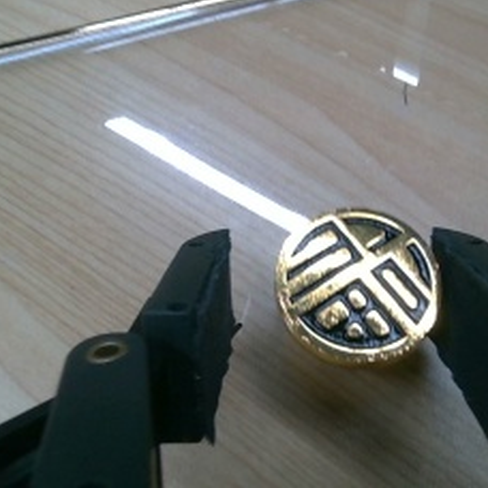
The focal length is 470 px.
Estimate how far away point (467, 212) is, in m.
0.13
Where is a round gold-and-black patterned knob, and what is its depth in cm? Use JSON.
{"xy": [358, 287], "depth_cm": 8.4}
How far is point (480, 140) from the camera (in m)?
0.14
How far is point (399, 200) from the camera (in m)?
0.13
